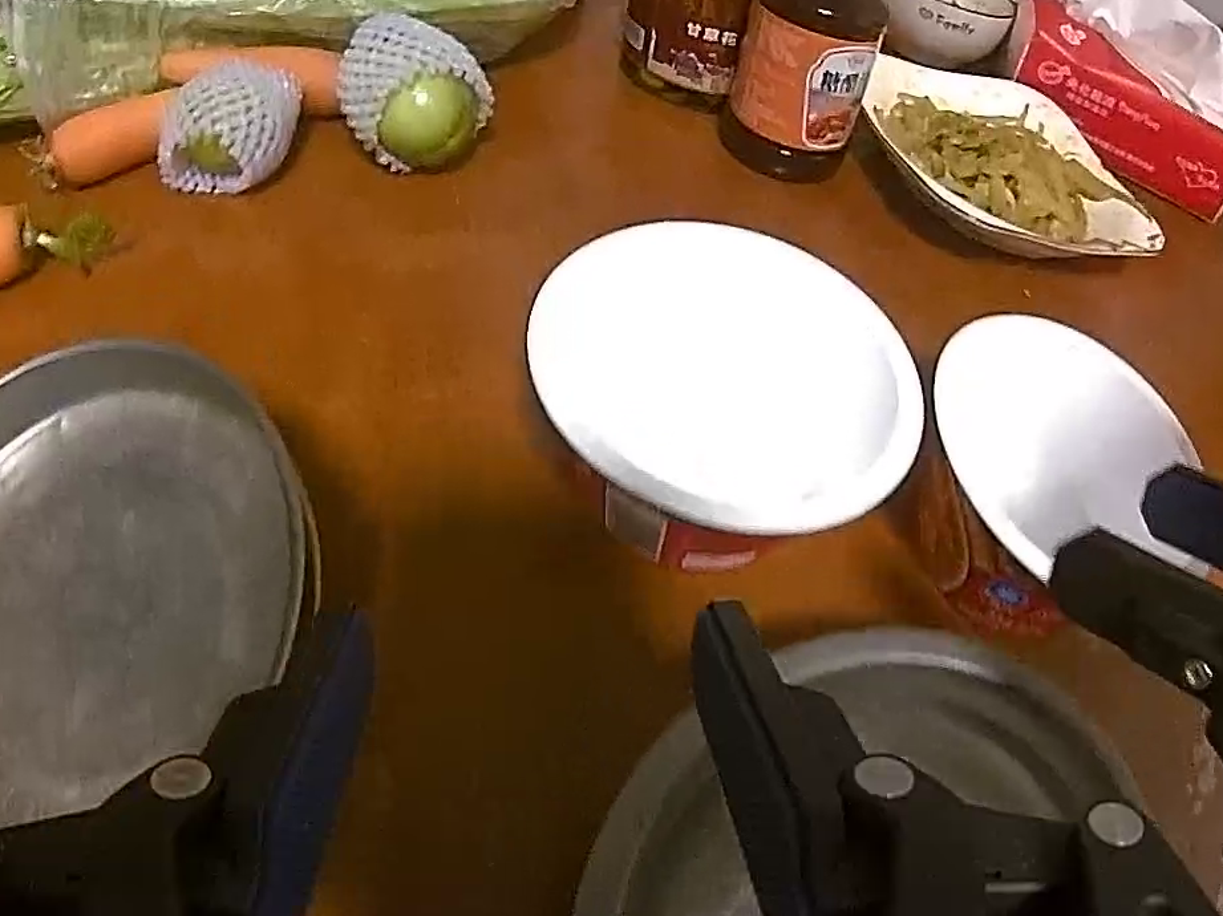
Prompt: Do you know how wide the white plate at 705,365 is?
A. 1 cm
B. 11 cm
C. 5 cm
D. 3 cm
Response: B

